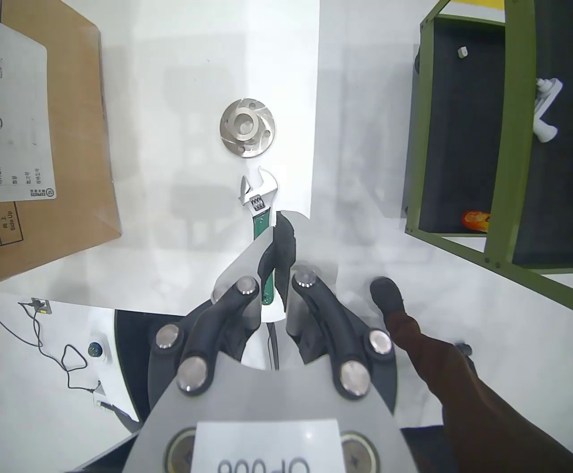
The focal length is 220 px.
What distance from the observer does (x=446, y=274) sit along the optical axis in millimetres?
825

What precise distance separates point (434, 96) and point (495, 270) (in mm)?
540

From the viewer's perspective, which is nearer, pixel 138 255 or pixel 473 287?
pixel 138 255

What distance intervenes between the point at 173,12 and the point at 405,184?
2.670 ft

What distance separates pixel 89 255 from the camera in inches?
10.70

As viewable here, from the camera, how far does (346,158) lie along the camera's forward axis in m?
0.770

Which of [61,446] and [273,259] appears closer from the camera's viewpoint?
[273,259]

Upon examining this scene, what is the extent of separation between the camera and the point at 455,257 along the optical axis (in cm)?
81.2

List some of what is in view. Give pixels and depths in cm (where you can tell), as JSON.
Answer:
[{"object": "round metal flange disc", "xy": [247, 128], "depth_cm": 20.9}, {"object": "green handle", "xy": [261, 225]}, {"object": "green-framed dark crate", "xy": [416, 131], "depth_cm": 64.0}]

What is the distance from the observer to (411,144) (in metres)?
0.743

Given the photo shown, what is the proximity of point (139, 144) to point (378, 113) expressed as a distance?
77.8 cm

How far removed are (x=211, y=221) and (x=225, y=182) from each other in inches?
1.89

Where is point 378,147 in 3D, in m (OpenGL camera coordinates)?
(0.363, 0.301, -0.754)

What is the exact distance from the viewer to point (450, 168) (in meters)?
0.650

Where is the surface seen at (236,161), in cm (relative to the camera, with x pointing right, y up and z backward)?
(-4.4, 7.4, -22.9)

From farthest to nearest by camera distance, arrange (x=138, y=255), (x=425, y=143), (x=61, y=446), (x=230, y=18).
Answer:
1. (x=61, y=446)
2. (x=425, y=143)
3. (x=138, y=255)
4. (x=230, y=18)

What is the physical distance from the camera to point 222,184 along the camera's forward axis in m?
0.236

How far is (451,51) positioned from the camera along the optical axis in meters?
0.584
